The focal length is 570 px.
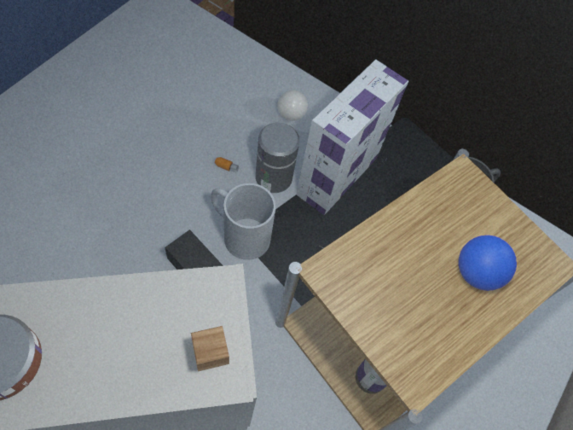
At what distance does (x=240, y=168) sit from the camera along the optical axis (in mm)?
1009

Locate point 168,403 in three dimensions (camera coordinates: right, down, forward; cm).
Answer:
(-12.6, 20.2, 60.8)

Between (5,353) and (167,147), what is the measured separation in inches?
20.14

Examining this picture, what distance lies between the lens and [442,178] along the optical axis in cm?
77.1

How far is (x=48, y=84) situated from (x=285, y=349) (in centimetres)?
65.8

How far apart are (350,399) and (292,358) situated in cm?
10.4

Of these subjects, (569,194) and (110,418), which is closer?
(110,418)

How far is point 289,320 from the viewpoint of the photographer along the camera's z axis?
2.858 feet

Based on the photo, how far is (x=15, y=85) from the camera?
104.9cm

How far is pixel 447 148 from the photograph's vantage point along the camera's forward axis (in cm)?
147.2

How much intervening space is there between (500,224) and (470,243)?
0.326 feet

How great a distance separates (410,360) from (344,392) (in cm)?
21.1

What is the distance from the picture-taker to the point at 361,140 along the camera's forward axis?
84.9cm

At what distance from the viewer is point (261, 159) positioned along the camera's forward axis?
917 millimetres

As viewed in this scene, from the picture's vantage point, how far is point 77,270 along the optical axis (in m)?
0.891

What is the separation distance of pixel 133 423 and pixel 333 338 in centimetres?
33.6

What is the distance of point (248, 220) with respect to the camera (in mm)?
954

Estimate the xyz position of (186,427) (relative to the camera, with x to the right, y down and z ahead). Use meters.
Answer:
(-0.126, 0.269, 0.716)

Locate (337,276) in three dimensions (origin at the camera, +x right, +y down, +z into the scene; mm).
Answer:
(62, 75, 687)
